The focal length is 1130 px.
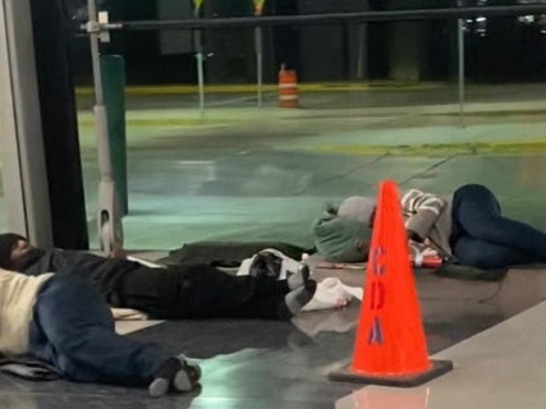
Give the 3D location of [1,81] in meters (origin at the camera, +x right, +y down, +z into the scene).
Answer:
(-1.61, -0.73, 6.71)

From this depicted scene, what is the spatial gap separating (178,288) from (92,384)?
1.11m

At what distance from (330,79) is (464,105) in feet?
6.41

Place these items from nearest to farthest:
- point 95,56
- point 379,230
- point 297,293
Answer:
point 379,230
point 297,293
point 95,56

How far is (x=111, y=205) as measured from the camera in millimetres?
6622

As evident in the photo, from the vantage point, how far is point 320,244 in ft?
20.3

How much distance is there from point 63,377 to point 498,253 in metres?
2.32

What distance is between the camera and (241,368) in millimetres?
4733

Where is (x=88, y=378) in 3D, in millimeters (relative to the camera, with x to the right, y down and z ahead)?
(-756, 717, 4641)

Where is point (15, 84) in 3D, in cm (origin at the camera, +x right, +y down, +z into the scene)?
(-153, -71, 674)

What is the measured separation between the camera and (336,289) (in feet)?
19.0

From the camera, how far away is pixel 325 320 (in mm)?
5518

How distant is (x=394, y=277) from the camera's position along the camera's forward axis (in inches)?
173

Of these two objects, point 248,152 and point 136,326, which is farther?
point 248,152

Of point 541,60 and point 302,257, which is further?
point 541,60

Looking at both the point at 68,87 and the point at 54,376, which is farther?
the point at 68,87

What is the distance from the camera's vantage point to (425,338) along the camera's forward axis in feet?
16.4

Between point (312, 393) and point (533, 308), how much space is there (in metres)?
1.62

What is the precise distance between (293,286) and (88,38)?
223 centimetres

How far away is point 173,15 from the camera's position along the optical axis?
7480 millimetres

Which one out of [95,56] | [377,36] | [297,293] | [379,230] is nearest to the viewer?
[379,230]

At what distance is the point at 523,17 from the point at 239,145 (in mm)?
3910

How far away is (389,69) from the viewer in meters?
8.98
